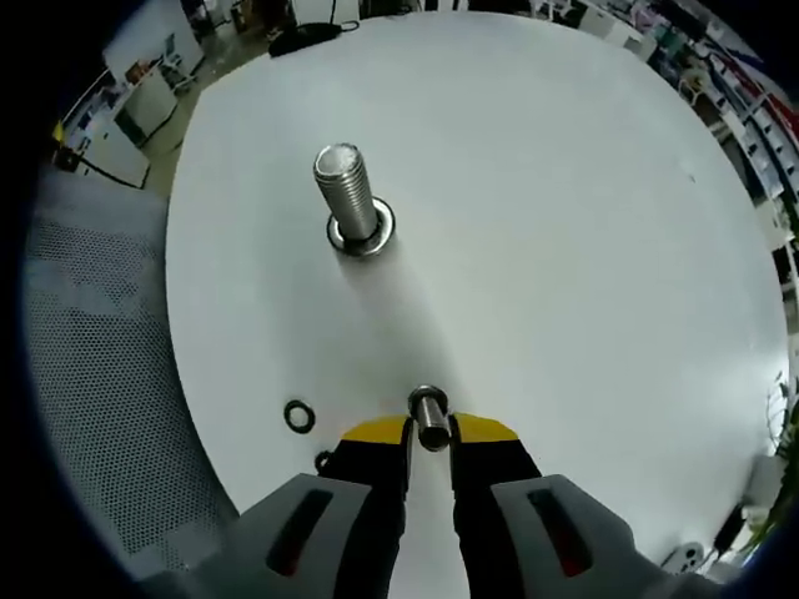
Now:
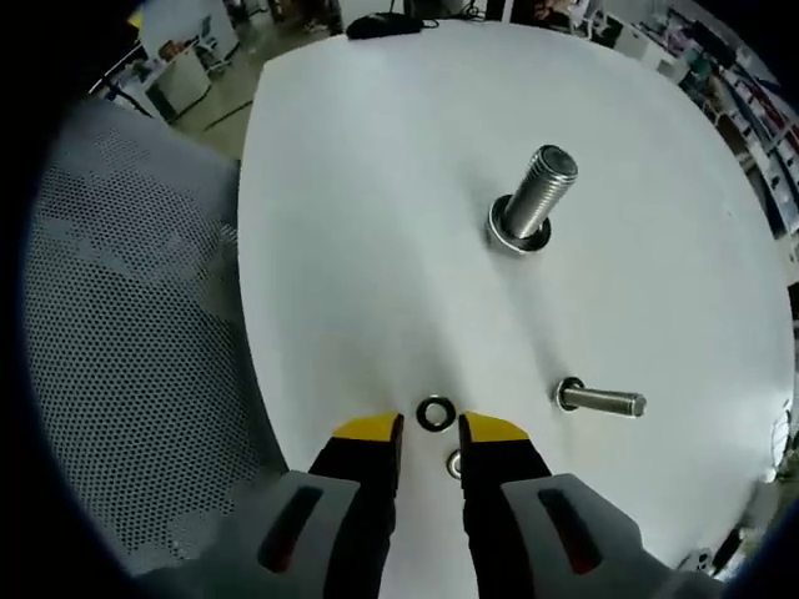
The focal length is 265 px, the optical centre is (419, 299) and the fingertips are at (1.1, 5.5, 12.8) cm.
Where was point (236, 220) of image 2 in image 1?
[164, 254]
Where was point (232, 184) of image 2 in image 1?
[162, 221]
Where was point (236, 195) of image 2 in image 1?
[165, 231]
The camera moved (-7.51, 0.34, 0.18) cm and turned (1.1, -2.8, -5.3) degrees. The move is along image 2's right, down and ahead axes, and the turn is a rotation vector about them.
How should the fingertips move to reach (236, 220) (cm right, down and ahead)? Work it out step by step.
In image 1: (164, 254)
Lens distortion: too large to triangulate
Estimated depth ≈ 16.6 cm
Right of the camera ≈ -14.5 cm
Down from the camera ≈ -6.2 cm
Offset = (right, down, depth) - fingertips = (-14.5, -6.2, 16.6) - (1.1, 5.5, 12.8) = (-15.6, -11.7, 3.8) cm
If I closed now, would that point be between the fingertips? no
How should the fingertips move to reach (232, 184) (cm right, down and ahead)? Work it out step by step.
In image 1: (162, 221)
Lens distortion: too large to triangulate
Estimated depth ≈ 16.8 cm
Right of the camera ≈ -15.9 cm
Down from the camera ≈ -9.8 cm
Offset = (right, down, depth) - fingertips = (-15.9, -9.8, 16.8) - (1.1, 5.5, 12.8) = (-17.0, -15.3, 4.0) cm
If I closed now, would that point be between the fingertips? no
